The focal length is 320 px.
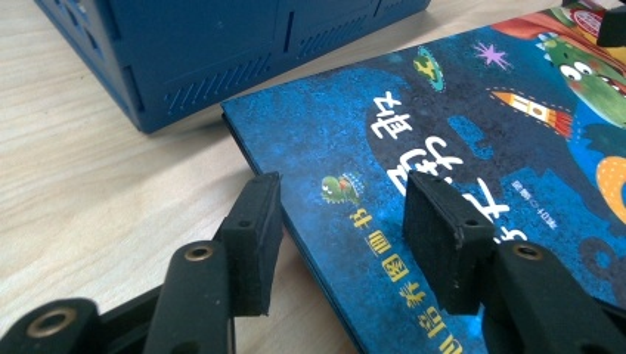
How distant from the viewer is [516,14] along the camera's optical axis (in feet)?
1.045

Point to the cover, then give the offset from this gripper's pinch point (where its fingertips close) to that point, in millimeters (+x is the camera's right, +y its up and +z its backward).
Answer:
(443, 133), offset (47, 26, -25)

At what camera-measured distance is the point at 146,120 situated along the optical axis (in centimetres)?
14.8

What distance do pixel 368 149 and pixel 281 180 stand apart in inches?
1.49

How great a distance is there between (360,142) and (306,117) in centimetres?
2.4

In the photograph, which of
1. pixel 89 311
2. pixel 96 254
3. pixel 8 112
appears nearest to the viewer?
pixel 89 311

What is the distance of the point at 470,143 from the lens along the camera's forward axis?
0.138 metres

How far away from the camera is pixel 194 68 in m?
0.147

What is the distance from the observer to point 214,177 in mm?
152

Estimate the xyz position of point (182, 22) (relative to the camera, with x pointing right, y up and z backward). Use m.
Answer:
(-0.051, 0.061, -0.125)

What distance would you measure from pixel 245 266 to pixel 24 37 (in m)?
0.193

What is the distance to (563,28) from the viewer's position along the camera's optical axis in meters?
0.214

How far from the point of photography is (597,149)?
0.523ft

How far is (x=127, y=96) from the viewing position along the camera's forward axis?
0.134 m

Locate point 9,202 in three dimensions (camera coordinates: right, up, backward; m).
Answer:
(-0.121, -0.010, -0.127)

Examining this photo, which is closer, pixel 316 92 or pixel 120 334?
pixel 120 334

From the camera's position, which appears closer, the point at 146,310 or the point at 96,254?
the point at 146,310

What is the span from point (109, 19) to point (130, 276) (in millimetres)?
93
